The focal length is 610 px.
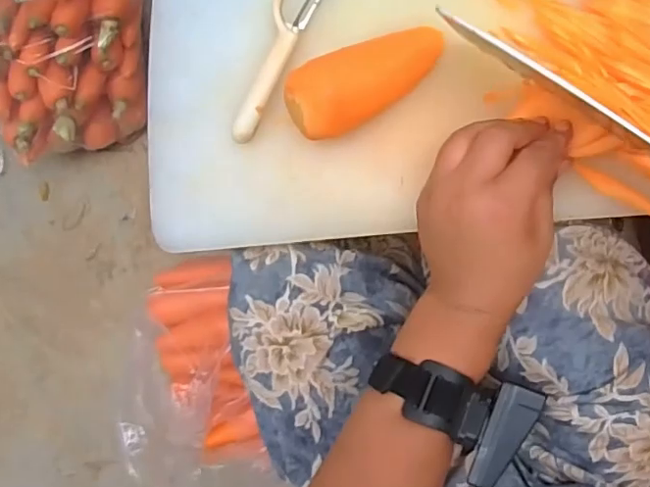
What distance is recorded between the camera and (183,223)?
428mm

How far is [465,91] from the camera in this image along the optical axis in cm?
37.7

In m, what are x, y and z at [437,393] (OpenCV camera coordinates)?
(0.060, 0.083, 0.324)

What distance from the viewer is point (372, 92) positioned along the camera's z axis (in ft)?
1.203

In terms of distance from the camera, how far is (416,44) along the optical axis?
368 millimetres

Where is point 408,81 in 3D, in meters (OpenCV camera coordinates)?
(0.050, -0.105, 0.378)

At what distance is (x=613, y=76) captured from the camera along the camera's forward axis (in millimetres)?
345

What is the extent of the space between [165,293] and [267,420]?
30.5 cm

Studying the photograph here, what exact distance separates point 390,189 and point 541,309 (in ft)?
0.415

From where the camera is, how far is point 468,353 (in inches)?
13.22

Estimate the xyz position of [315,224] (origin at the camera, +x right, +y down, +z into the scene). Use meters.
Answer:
(-0.007, -0.013, 0.416)

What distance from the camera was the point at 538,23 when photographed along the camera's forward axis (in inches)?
14.39

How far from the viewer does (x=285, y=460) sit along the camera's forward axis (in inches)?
17.16

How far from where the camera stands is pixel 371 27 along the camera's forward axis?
0.394 metres

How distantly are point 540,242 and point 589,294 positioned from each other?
68 mm
